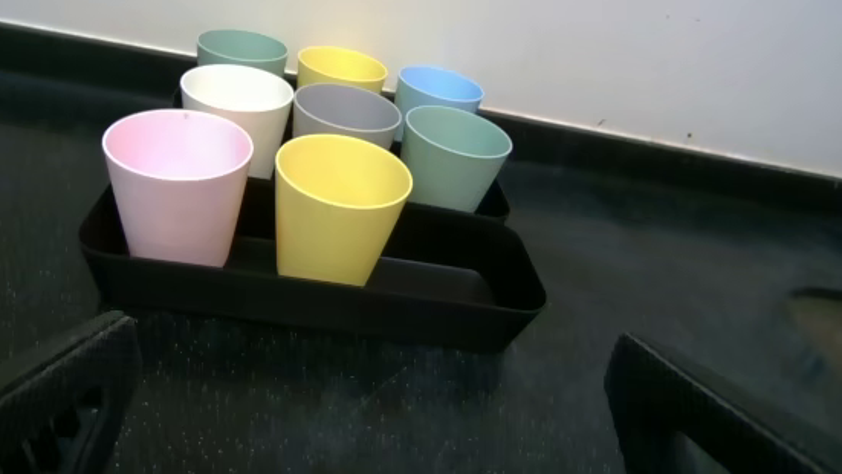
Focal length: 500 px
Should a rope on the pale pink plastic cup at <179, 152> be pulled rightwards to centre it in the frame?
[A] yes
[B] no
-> A
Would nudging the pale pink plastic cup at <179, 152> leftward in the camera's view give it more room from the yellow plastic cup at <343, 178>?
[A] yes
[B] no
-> A
